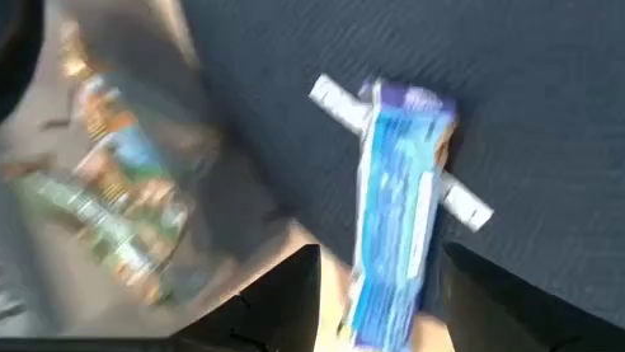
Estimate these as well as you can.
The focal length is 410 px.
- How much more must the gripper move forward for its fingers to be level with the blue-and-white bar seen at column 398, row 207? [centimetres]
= 6.0
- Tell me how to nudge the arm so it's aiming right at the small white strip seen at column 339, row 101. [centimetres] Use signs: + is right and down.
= (-1.3, -3.0)
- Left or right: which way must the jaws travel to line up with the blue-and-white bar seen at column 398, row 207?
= right
